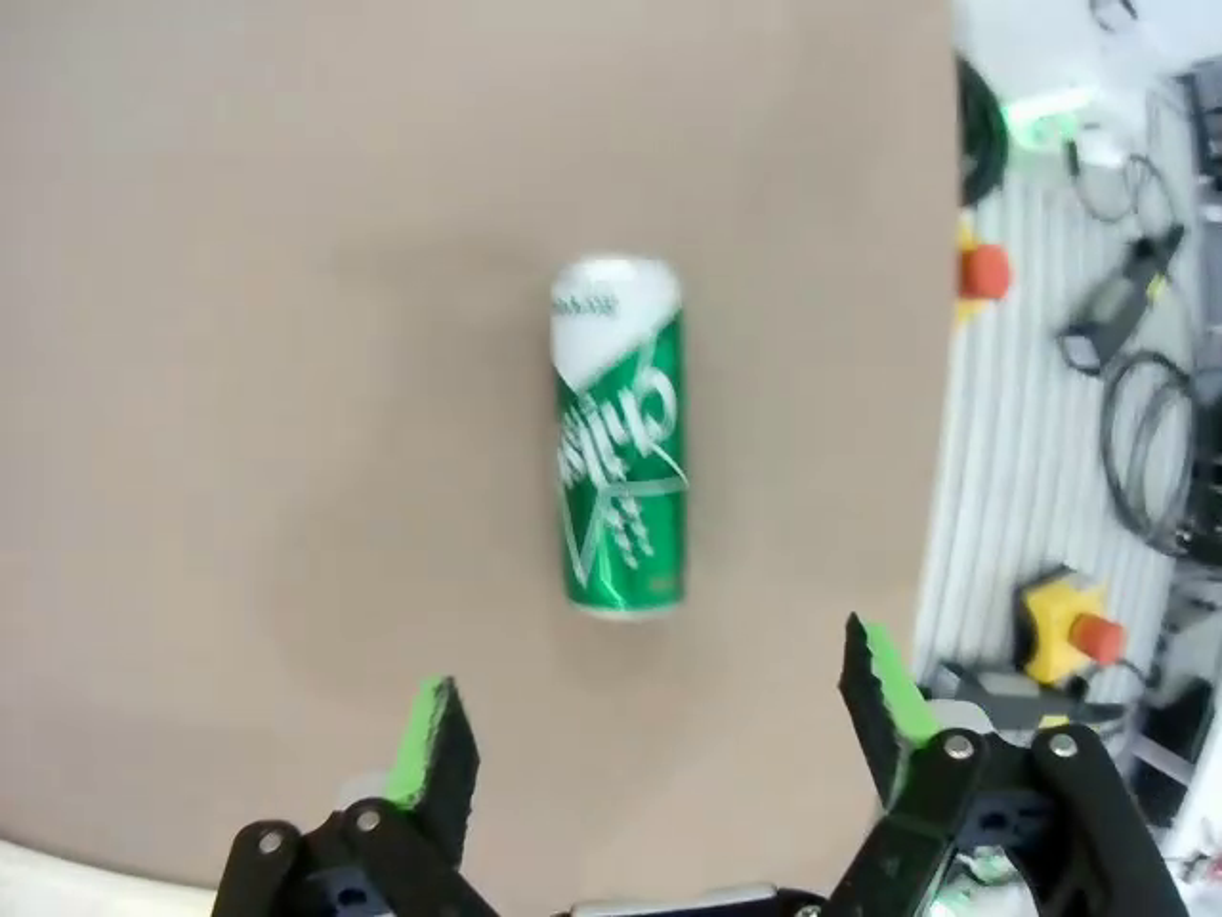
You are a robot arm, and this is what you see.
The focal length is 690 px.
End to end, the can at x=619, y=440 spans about 14 centimetres.
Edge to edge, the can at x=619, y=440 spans 5 centimetres.
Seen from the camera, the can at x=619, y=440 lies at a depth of 25 centimetres.
